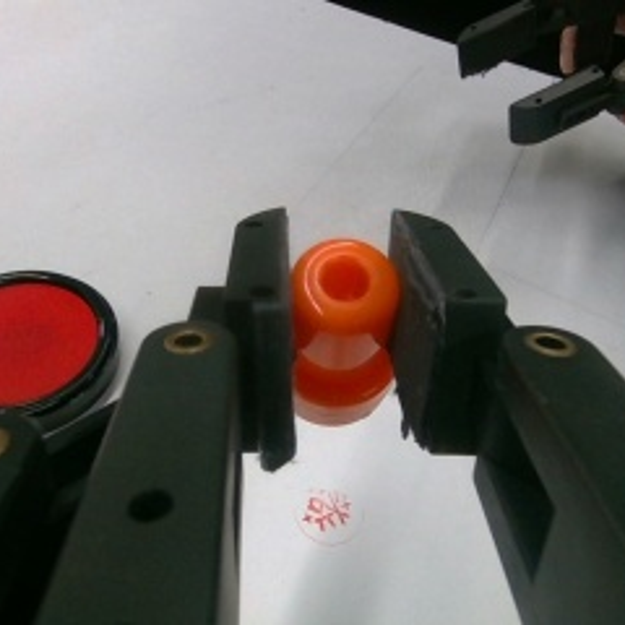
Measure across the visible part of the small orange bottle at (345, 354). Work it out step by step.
True size ≈ 3.5 cm
Endpoints: (345, 240), (345, 423)
Size in the image = 423 − 240 = 183 px
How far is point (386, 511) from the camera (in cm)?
19.3
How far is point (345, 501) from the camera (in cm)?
19.3
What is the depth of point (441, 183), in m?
0.325
